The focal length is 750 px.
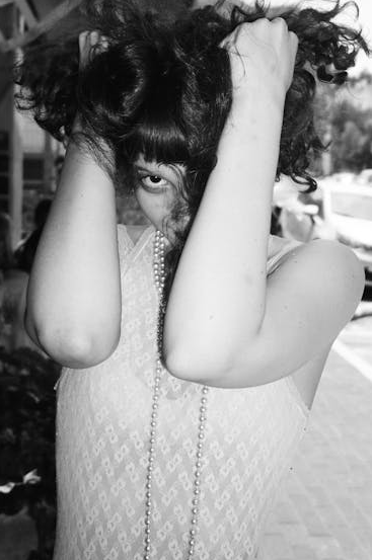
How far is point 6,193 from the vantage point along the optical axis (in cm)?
713

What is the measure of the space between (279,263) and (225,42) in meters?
0.37

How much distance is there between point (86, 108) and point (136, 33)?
0.14 m

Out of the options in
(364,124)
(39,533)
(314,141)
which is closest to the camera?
(314,141)

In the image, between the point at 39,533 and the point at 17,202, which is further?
the point at 17,202

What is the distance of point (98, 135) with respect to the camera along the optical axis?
3.71 ft

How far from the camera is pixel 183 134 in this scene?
108cm

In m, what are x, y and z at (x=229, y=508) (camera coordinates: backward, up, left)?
(-1.13, -0.34, -0.06)

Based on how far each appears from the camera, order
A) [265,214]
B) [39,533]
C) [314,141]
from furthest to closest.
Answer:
[39,533] → [314,141] → [265,214]

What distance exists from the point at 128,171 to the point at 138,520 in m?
0.52

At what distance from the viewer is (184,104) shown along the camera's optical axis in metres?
1.08

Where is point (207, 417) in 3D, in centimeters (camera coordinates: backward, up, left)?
(-113, -20, -3)

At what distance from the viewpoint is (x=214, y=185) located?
1023 millimetres

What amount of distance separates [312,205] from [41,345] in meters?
10.7

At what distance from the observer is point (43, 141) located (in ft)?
36.3

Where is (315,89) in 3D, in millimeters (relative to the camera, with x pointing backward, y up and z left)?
(-1272, 326, -222)

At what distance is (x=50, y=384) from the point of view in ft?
9.26

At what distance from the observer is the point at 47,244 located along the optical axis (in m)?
1.12

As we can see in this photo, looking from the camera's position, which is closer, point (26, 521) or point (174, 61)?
point (174, 61)

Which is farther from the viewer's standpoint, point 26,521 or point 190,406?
point 26,521

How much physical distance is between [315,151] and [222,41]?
0.37m

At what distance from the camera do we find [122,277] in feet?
4.12

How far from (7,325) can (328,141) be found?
2412 mm
